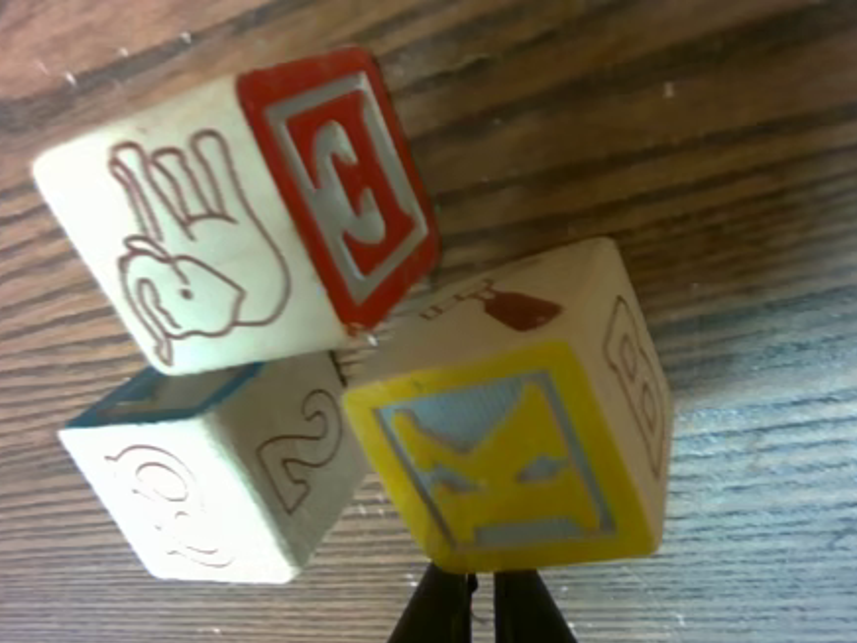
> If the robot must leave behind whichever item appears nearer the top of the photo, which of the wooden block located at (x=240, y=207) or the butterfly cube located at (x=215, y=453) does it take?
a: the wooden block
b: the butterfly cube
b: the butterfly cube
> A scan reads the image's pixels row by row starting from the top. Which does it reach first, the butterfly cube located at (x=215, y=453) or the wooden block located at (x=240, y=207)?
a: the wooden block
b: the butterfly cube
a: the wooden block
